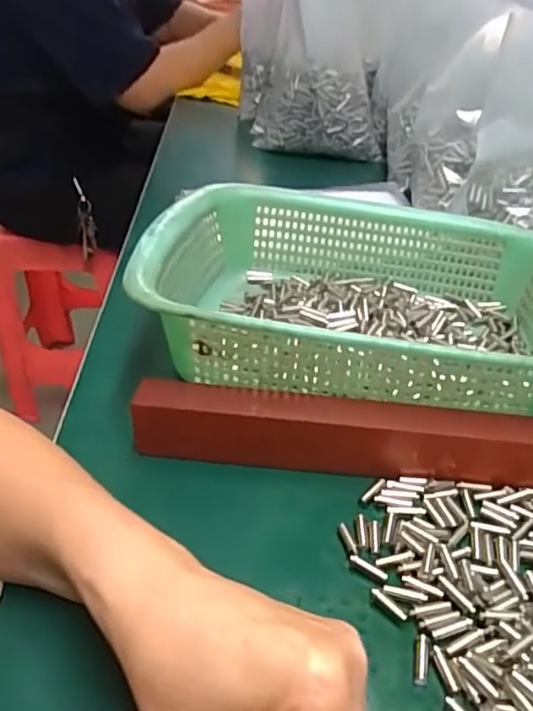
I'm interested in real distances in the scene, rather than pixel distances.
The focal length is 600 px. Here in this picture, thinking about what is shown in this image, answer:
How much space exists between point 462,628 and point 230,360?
0.645 feet

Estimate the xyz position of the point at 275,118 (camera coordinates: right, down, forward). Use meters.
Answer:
(0.023, -0.315, 0.868)

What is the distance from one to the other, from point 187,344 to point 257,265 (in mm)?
184

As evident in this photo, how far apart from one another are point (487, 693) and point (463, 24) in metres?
0.743

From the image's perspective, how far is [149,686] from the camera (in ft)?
0.618

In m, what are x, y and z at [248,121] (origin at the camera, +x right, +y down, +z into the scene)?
(-0.016, -0.372, 1.043)

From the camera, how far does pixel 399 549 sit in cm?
29.2

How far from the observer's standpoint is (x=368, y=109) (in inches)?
33.55

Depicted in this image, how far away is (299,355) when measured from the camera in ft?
1.163

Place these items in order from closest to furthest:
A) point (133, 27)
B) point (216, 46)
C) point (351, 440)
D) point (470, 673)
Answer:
point (470, 673), point (351, 440), point (133, 27), point (216, 46)

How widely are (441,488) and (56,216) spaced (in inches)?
45.06

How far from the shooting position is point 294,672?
0.173 metres

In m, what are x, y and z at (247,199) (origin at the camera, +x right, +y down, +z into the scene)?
(-0.009, -0.124, 0.517)

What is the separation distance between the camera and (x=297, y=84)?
0.818 m

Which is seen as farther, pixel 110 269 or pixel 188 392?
pixel 110 269

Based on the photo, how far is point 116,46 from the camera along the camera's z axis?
112.3cm

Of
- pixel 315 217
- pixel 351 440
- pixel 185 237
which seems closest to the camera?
pixel 351 440

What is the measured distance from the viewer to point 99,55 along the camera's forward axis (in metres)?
1.142

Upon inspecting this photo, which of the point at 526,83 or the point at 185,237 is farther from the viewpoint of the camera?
the point at 526,83

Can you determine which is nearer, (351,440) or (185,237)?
(351,440)

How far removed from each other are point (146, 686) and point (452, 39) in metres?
0.801

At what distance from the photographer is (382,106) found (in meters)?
0.849

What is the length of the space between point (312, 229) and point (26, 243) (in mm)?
1016
